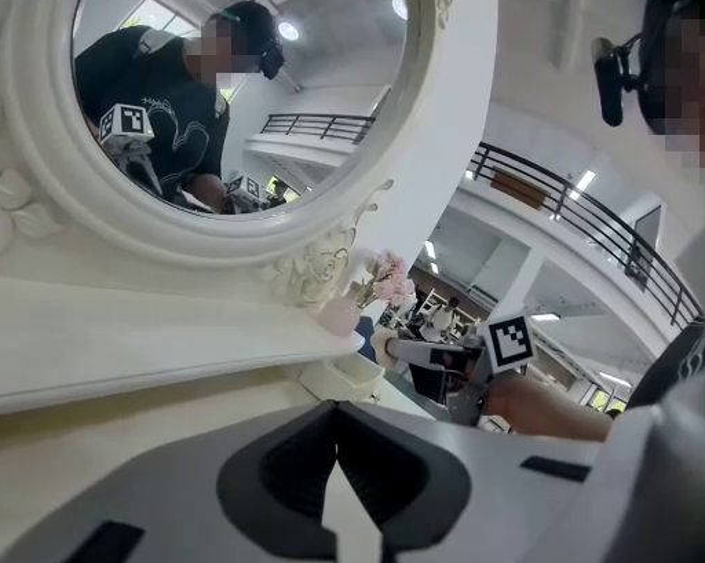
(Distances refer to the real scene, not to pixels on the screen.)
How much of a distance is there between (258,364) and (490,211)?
3229mm

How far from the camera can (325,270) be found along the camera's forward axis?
0.38 metres

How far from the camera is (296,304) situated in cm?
39.5

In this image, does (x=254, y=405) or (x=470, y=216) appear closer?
(x=254, y=405)

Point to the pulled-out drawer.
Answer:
[347, 380]

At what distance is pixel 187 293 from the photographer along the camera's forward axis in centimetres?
20.6

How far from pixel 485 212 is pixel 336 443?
127.20 inches

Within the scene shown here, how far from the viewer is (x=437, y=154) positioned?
0.62 m

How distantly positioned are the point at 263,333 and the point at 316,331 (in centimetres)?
12.1

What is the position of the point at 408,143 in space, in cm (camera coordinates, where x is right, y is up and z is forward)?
(11.5, 27.8, 38.1)

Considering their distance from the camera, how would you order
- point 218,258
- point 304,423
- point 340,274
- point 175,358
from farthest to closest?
point 340,274 > point 218,258 > point 175,358 > point 304,423

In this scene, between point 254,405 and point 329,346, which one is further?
point 329,346

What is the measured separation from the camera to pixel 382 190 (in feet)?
1.34

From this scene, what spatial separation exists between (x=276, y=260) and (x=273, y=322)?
95 millimetres

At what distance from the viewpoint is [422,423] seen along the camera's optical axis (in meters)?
0.07

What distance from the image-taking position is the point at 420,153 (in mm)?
527

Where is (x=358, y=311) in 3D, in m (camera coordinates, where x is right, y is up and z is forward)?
(0.013, -0.062, 0.423)

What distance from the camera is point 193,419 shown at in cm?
16.0
